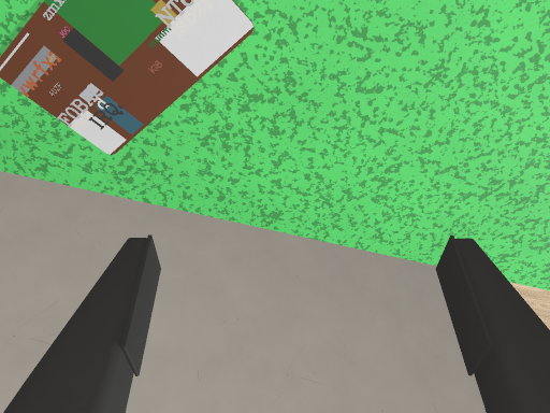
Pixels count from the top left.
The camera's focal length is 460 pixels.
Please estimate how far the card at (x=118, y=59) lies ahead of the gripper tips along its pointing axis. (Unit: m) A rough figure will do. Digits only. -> 0.06
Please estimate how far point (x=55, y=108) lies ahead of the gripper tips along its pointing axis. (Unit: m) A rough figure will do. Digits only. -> 0.06
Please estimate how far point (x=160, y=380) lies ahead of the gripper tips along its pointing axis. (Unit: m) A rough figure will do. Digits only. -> 0.12
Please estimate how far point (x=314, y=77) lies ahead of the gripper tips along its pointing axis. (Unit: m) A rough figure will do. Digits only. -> 0.06
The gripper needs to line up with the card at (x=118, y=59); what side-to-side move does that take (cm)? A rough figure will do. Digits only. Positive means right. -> -7
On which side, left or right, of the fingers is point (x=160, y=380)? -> left
